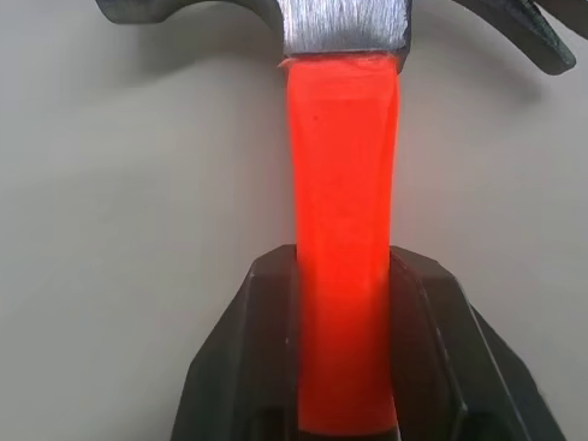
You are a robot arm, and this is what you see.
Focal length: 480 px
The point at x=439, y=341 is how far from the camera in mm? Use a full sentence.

The range from the camera to the point at x=439, y=341 is 63 mm.

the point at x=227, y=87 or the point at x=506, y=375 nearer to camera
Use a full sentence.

When the point at x=227, y=87 and the point at x=506, y=375 are compared by distance to the camera, the closer is the point at x=506, y=375.

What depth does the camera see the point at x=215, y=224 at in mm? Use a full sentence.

The z-distance from the camera to the point at x=215, y=224 is 104 mm.

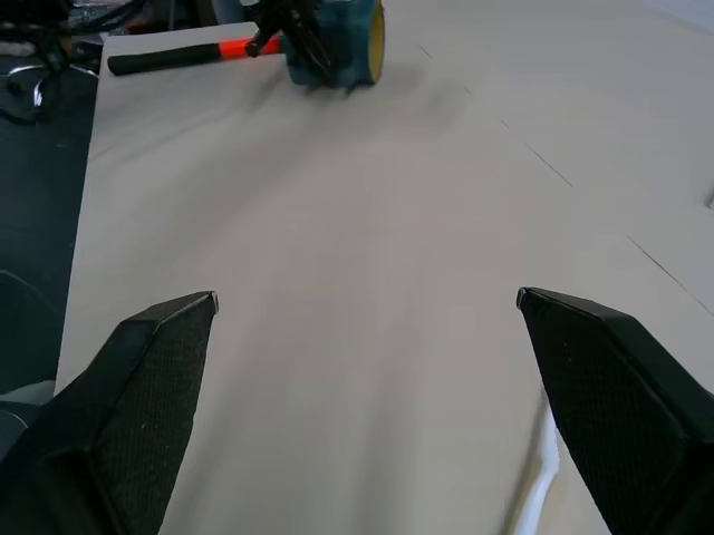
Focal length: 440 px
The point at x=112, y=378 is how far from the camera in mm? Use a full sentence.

The range from the camera to the point at x=112, y=378 is 62 mm.

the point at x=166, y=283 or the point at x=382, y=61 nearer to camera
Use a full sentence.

When the point at x=166, y=283 and the point at x=382, y=61 are compared by distance to the camera, the closer is the point at x=166, y=283.

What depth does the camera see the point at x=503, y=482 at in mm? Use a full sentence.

The z-distance from the camera to the point at x=503, y=482 is 200 mm.

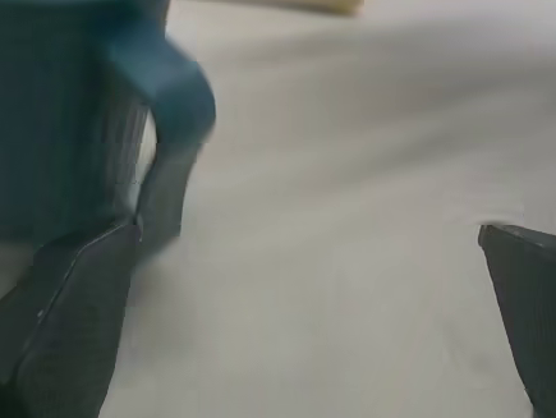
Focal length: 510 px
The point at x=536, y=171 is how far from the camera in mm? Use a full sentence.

The range from the camera to the point at x=536, y=171 is 229 mm.

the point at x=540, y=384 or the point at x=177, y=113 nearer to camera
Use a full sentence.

When the point at x=540, y=384 and the point at x=177, y=113 are compared by distance to the camera, the closer is the point at x=540, y=384.

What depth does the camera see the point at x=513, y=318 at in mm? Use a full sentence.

The z-distance from the camera to the point at x=513, y=318 is 89 mm.

